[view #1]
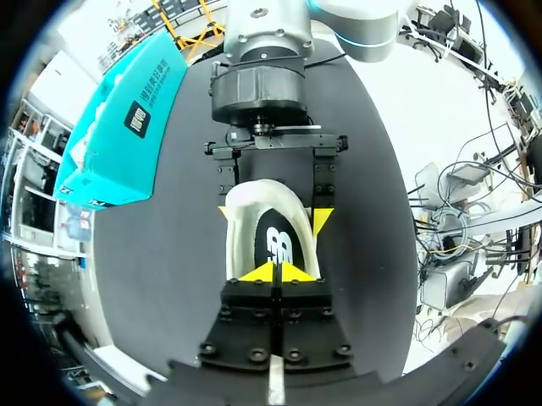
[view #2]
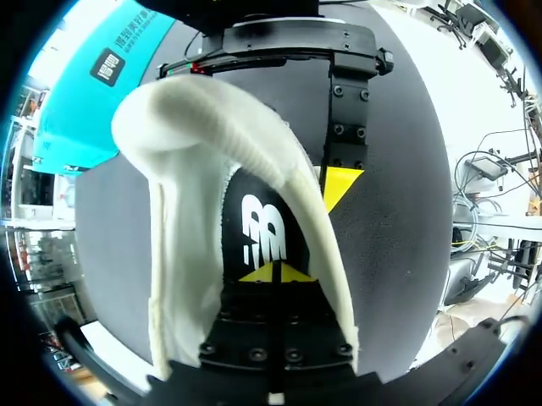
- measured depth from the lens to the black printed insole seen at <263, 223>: 10.9 cm
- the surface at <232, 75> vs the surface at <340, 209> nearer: the surface at <340, 209>
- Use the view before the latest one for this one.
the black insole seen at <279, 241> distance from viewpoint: 17.5 cm
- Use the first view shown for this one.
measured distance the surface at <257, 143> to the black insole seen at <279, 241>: 9.7 cm
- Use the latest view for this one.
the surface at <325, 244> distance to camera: 7.0 cm
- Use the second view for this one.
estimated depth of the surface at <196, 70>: 8.4 cm
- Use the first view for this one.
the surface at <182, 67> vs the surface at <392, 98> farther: the surface at <392, 98>
